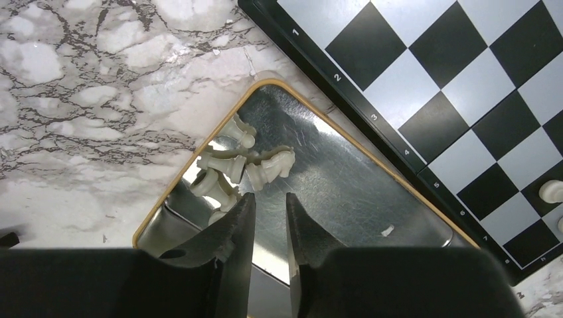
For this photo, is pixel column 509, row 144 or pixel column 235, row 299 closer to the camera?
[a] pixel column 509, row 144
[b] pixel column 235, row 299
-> [b]
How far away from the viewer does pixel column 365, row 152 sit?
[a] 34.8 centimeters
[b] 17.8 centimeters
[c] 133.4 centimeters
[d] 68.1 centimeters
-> [b]
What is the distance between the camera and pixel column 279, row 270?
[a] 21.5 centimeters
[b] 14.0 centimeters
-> [a]
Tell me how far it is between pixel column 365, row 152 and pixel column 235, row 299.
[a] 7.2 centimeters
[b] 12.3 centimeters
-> [b]
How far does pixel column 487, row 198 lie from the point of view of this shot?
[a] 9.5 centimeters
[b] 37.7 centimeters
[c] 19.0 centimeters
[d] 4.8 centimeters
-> [c]
